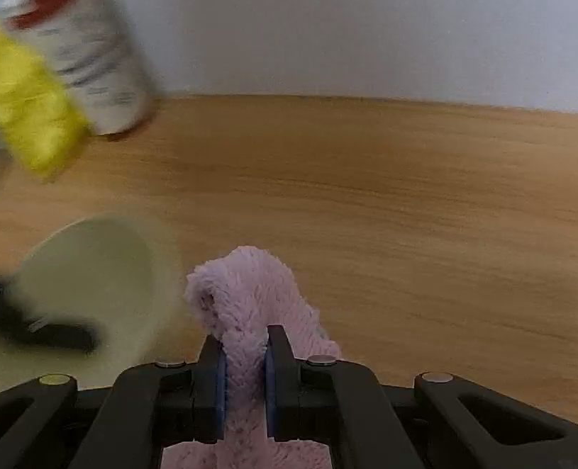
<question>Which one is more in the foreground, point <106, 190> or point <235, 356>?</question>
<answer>point <235, 356></answer>
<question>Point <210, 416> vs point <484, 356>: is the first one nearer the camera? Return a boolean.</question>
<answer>true</answer>
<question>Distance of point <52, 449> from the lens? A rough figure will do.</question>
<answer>7 cm</answer>
